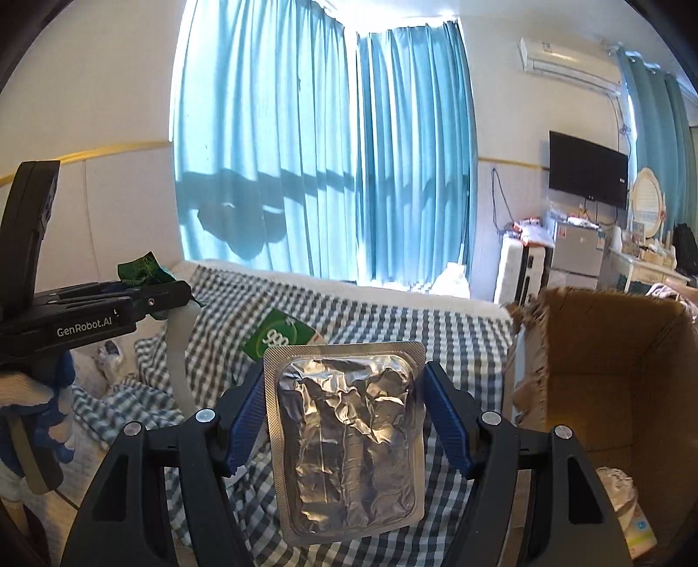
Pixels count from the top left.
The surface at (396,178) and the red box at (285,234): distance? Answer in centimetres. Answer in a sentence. I can't answer that: there isn't a red box in the photo.
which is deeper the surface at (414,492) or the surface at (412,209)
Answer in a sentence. Depth comparison of the surface at (414,492) and the surface at (412,209): the farther is the surface at (412,209).
